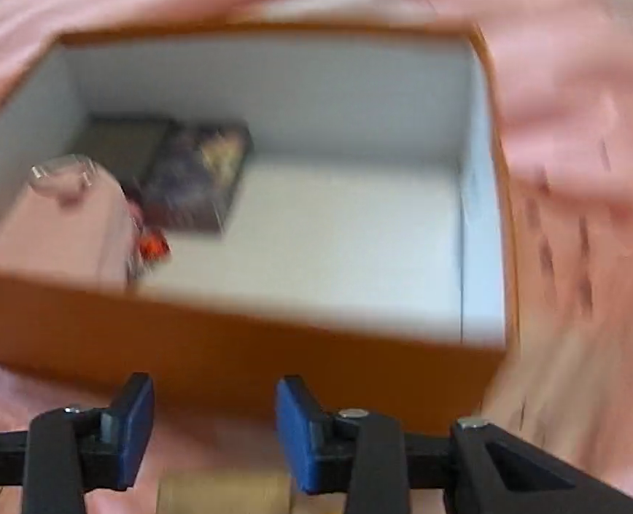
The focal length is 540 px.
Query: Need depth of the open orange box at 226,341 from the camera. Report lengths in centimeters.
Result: 20.9 centimeters
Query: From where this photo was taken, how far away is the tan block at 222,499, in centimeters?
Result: 22.0 centimeters
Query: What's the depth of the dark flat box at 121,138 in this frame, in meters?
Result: 0.387 meters
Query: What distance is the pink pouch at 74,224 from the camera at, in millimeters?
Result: 307 millimeters
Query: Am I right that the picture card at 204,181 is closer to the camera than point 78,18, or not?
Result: Yes
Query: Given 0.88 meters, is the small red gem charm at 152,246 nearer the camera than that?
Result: Yes
